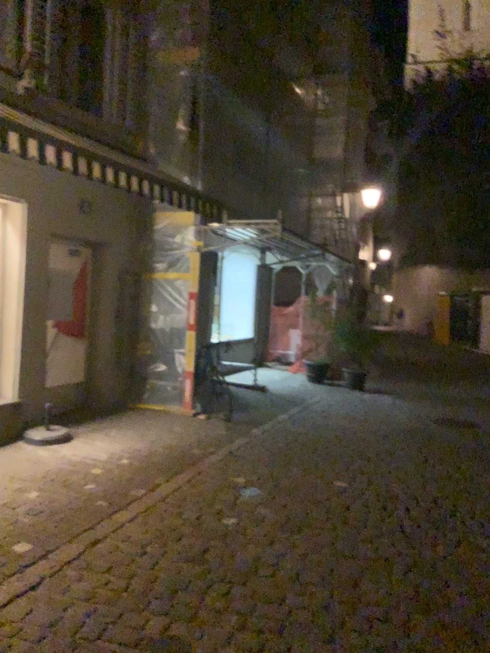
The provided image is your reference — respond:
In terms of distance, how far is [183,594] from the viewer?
9.65 ft

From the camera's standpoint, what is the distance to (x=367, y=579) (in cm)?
315

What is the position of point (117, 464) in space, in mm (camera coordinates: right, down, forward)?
(-1147, 1313, 4973)

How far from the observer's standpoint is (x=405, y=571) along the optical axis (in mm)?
3258

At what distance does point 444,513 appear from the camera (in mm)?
4137

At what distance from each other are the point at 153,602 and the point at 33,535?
3.55 ft

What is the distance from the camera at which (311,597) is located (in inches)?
116

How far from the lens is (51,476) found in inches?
179

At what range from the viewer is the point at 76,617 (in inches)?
107

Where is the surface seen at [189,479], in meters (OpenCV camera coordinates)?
(-0.47, 1.37, 4.70)

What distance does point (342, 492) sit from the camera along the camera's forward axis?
4.55 meters

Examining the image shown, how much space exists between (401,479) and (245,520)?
5.38 ft

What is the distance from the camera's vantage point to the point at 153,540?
3.55 meters

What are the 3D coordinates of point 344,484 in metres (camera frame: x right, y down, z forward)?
(0.86, 1.42, 4.72)
